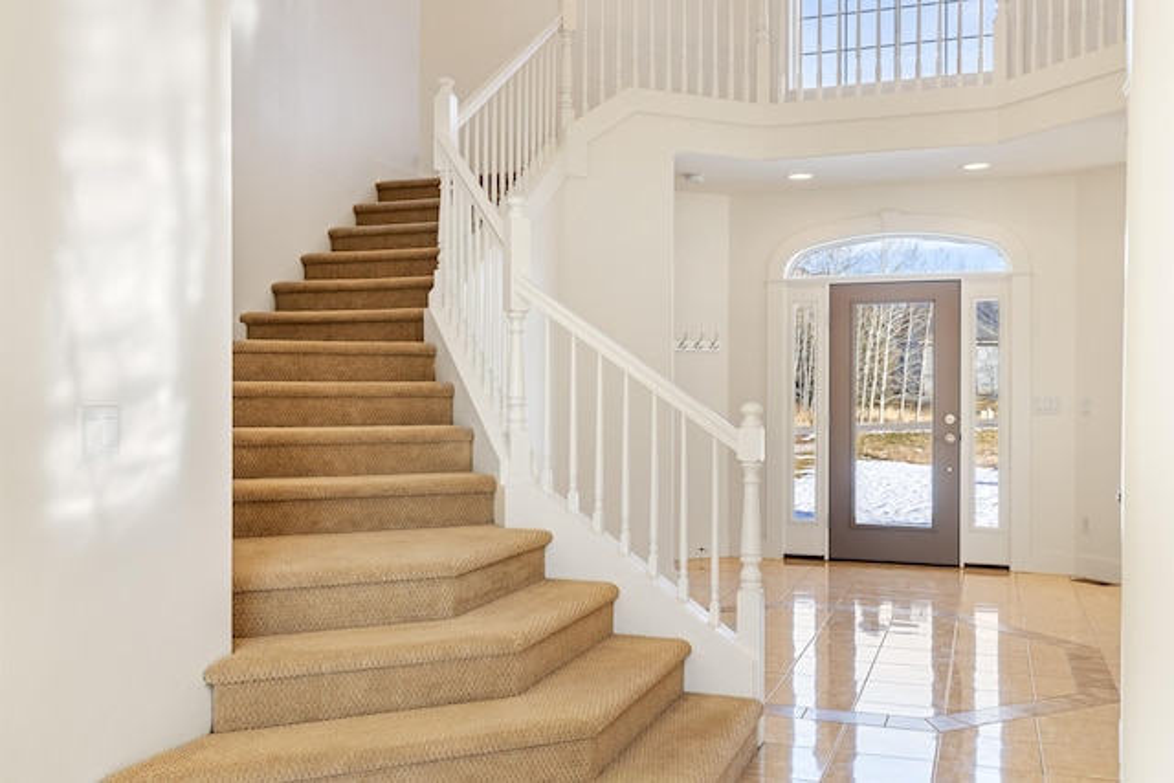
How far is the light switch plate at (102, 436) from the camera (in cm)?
235.1
